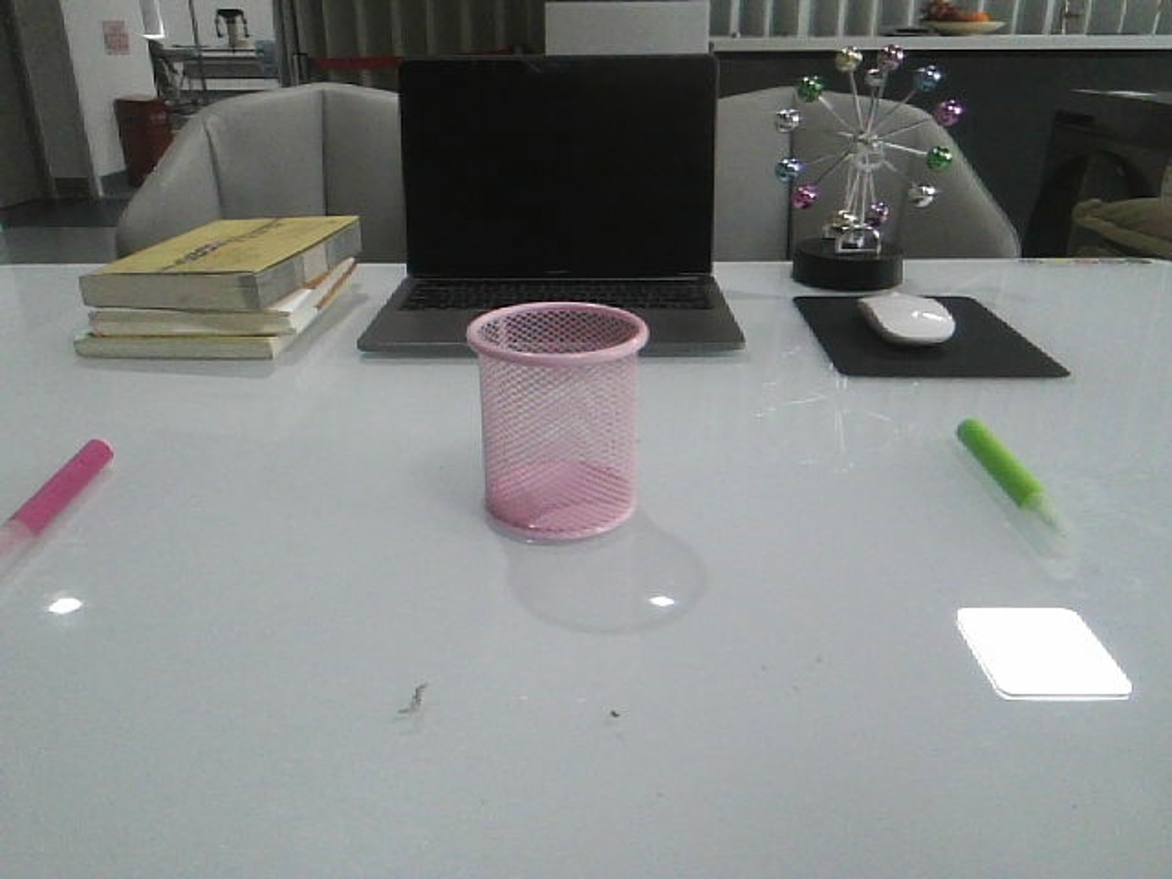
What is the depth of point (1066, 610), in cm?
39.7
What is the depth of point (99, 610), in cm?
40.0
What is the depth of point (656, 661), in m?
0.369
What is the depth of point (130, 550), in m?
0.449
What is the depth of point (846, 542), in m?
0.450
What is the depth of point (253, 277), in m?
0.680
